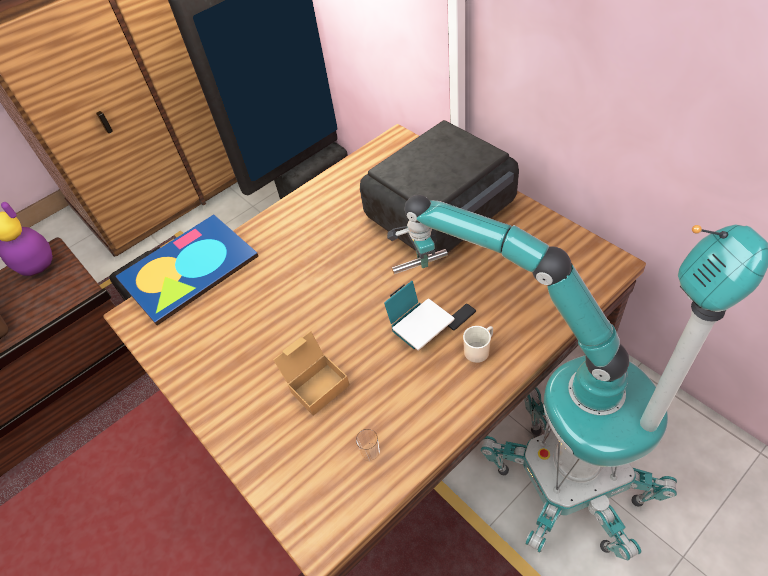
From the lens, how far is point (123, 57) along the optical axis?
10.086ft

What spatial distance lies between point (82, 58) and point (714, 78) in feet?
9.08

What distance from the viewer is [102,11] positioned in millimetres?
2893

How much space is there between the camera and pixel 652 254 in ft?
7.96

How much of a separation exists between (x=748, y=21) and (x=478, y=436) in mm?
1431

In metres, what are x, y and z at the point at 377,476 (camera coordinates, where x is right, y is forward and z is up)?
(-0.020, 1.822, -0.572)

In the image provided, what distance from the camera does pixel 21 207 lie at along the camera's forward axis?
12.840 ft

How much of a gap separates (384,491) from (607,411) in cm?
72.7

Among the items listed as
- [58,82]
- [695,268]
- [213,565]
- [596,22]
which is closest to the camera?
[695,268]

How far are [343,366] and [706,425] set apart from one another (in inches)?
67.14

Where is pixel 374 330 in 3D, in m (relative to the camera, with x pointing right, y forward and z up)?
(-0.034, 2.166, -0.153)

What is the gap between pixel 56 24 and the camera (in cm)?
278.9

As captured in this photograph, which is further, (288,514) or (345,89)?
(345,89)

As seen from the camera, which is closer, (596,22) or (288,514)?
(288,514)

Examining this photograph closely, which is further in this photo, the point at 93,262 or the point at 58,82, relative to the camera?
the point at 93,262

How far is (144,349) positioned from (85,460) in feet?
3.31

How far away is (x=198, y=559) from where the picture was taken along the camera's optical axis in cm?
250.1

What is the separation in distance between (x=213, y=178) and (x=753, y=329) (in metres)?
3.08

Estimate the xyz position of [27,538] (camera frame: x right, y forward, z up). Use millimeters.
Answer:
(-1564, 2635, -1099)

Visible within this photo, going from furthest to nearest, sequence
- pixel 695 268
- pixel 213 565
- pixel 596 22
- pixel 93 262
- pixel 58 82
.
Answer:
1. pixel 93 262
2. pixel 58 82
3. pixel 213 565
4. pixel 596 22
5. pixel 695 268

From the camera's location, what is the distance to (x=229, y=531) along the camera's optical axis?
8.402ft

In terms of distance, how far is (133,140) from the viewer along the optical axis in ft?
10.99

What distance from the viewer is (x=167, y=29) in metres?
3.15
